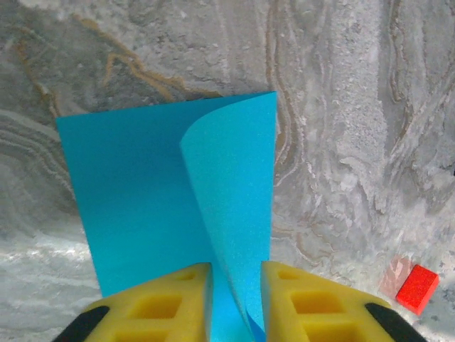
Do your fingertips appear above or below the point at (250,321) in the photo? above
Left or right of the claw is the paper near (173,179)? left
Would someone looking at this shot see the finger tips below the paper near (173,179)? yes
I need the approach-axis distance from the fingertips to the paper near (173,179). 1.3in
